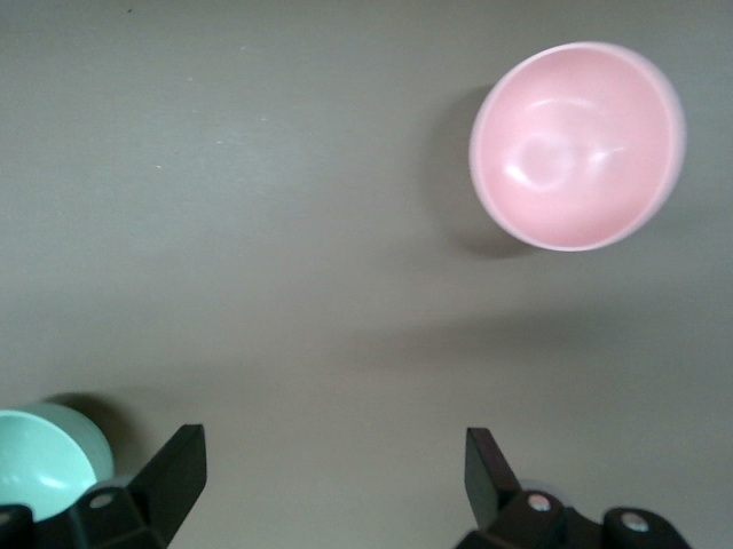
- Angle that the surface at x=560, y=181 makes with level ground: 5°
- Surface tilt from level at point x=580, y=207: 32°
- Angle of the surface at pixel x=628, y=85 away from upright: 38°
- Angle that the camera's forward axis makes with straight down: 11°
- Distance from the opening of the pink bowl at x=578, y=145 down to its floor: 4.2 cm
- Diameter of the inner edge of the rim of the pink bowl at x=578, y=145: 13.0 cm
